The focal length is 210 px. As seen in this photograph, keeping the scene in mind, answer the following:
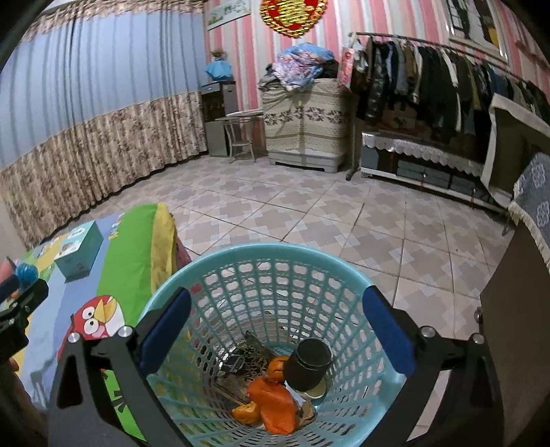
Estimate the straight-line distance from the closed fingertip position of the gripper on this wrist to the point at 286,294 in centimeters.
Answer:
17.6

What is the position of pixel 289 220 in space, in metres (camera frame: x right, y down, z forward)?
(0.082, -0.031, 1.244)

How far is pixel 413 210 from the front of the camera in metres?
1.255

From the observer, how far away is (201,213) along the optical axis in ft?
4.589

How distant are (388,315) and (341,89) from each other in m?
1.838

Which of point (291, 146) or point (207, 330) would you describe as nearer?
point (207, 330)

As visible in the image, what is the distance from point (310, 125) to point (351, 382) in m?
1.867

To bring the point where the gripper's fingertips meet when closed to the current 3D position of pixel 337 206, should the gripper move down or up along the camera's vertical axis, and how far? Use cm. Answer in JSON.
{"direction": "up", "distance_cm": 16.0}

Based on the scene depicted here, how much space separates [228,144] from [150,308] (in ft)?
8.815

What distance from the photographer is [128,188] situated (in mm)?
2073

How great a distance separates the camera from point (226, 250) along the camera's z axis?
0.825 ft

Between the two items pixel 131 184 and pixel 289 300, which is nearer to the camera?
pixel 289 300

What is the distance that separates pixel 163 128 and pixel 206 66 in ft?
3.749

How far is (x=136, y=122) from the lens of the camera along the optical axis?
188.8 cm

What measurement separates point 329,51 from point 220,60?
145.2 cm

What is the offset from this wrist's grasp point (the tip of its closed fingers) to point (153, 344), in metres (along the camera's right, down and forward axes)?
(-0.050, 0.011, -0.065)

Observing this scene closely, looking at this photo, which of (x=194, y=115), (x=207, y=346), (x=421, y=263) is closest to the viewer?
(x=207, y=346)

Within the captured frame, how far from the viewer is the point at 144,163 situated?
2.173 metres

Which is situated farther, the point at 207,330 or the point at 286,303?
the point at 286,303

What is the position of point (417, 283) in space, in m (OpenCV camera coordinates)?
(0.623, 0.255, 0.756)

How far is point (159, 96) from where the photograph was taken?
1.978m

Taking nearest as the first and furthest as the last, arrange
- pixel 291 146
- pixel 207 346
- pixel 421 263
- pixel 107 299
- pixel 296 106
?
pixel 107 299
pixel 207 346
pixel 421 263
pixel 296 106
pixel 291 146

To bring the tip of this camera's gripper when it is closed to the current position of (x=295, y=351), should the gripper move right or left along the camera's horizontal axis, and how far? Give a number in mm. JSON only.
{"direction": "right", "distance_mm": 27}

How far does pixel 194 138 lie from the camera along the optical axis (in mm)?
2619

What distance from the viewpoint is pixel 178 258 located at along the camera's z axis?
0.457 meters

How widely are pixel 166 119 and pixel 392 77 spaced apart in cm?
251.5

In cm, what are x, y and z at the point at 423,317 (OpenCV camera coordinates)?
(57.2, 35.7, 61.3)
